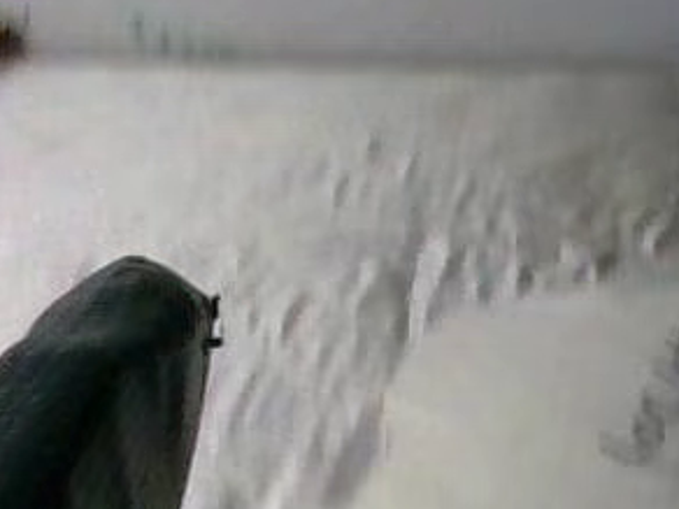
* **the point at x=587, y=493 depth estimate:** 40.3 centimetres.
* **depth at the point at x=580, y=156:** 106.1 centimetres.
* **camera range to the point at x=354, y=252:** 93.2 centimetres.
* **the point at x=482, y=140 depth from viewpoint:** 112.6 centimetres.
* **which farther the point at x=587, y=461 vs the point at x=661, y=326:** The point at x=661, y=326.
